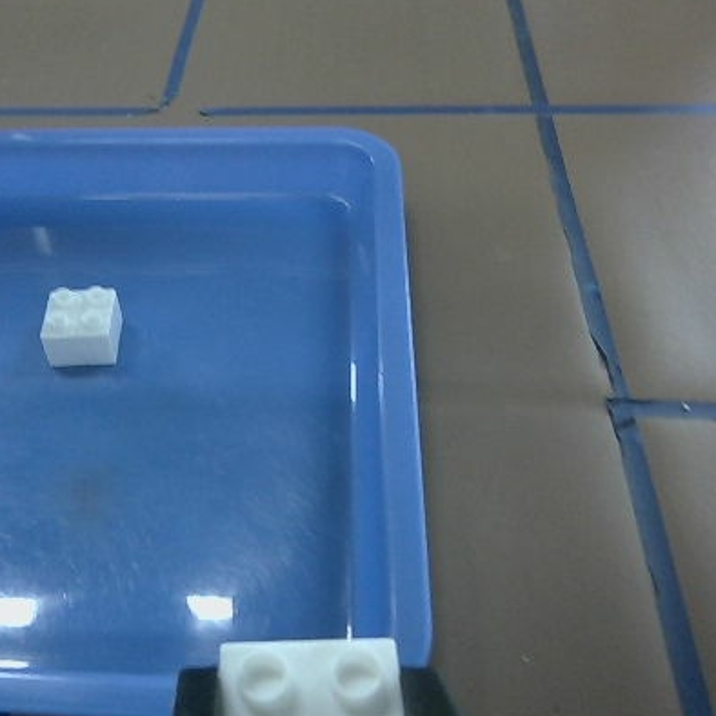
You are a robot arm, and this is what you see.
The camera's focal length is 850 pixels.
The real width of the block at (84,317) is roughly 3.6 cm.
